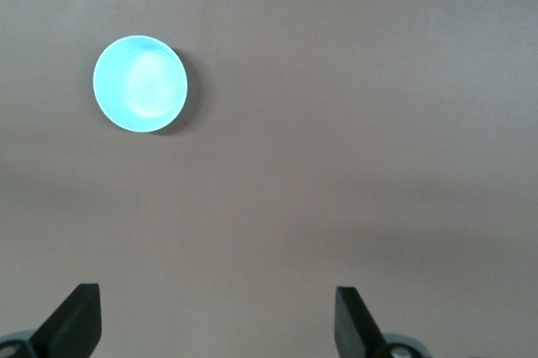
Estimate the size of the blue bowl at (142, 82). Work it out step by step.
Physical span ≈ 12.2 cm
Edges: (140, 35), (140, 132)
Span in the image = 132 − 35 = 97 px
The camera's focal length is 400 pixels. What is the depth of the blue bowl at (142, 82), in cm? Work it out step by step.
Distance = focal length × physical span ÷ span in the image = 400 × 12.2 ÷ 97 = 50.3 cm
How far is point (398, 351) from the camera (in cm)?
10.5
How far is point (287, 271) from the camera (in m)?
0.580
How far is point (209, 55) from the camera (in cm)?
53.1
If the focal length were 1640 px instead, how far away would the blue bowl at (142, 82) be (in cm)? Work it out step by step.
Distance = focal length × physical span ÷ span in the image = 1640 × 12.2 ÷ 97 = 206.3 cm
